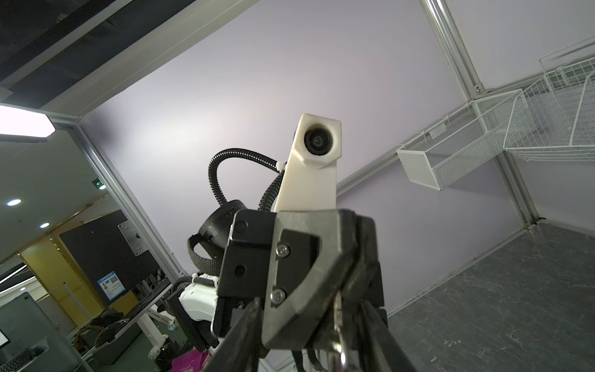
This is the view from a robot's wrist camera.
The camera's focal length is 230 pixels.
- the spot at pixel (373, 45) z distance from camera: 64.0 cm
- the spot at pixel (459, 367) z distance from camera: 45.6 cm
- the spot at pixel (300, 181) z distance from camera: 16.3 cm
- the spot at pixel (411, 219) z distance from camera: 69.8 cm
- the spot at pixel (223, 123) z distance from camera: 66.9 cm
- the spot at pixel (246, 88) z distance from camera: 65.6 cm
